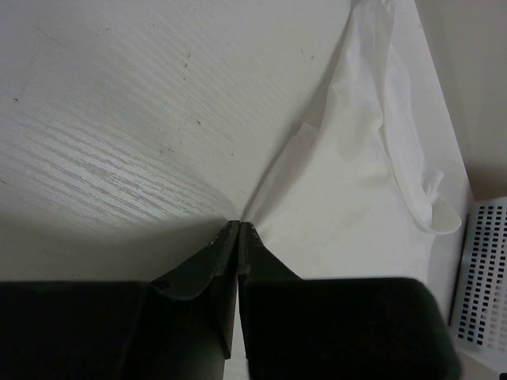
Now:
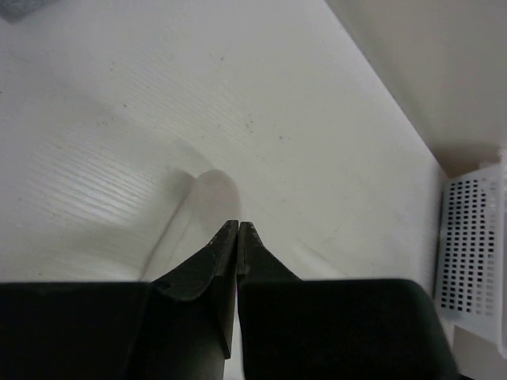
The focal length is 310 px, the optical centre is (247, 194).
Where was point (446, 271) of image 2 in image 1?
[466, 300]
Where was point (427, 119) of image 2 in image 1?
[472, 137]
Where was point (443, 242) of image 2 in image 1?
[465, 268]
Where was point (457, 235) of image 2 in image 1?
[482, 263]
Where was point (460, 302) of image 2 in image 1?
[481, 336]
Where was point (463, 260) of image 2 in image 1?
[487, 292]
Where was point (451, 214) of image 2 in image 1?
[477, 240]
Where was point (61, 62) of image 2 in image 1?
[120, 51]
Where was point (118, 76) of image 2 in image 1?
[196, 77]
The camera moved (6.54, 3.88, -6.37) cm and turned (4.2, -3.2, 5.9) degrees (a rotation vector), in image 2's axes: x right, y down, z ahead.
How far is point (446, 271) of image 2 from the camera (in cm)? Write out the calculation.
In image 1: (466, 300)
Lens distortion: small
With the camera's turn undone = (466, 300) rotated by (-4.2, 3.2, -5.9) degrees = (511, 305)
Shift in x = 511 - 446 = 65 px
Pixels from centre = 511 - 247 = 264 px
Depth = (focal length * move right - pixels from centre * move ahead) / shift = (310 * 6.54 - 264 * (-6.37)) / 65 = (2027.4 - (-1681.68)) / 65 = 3709.08 / 65 = 57.1 cm
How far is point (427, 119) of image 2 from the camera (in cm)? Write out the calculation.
In image 1: (472, 137)
Lens distortion: small
With the camera's turn undone = (472, 137) rotated by (-4.2, 3.2, -5.9) degrees = (490, 134)
Shift in x = 490 - 427 = 63 px
Pixels from centre = 490 - 247 = 243 px
Depth = (focal length * move right - pixels from centre * move ahead) / shift = (310 * 6.54 - 243 * (-6.37)) / 63 = (2027.4 - (-1547.91)) / 63 = 3575.31 / 63 = 56.8 cm
